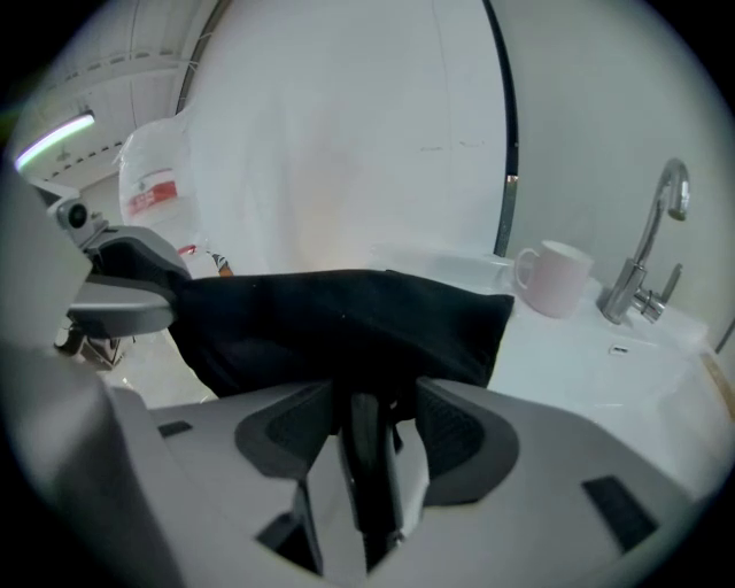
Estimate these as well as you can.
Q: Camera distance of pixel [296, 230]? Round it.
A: The camera sees pixel [296, 230] at a depth of 53 cm.
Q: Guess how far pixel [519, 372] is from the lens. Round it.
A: Along the camera's viewing axis, pixel [519, 372] is 18 cm out.
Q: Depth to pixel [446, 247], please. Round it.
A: The z-distance from the camera to pixel [446, 247] is 32 cm.
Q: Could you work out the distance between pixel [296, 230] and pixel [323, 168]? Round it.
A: The real-world distance between pixel [296, 230] and pixel [323, 168] is approximately 23 cm.
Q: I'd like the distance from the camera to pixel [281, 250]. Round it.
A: In this image, the depth of pixel [281, 250] is roughly 63 cm.
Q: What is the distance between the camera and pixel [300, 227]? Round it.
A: Pixel [300, 227] has a depth from the camera of 52 cm.
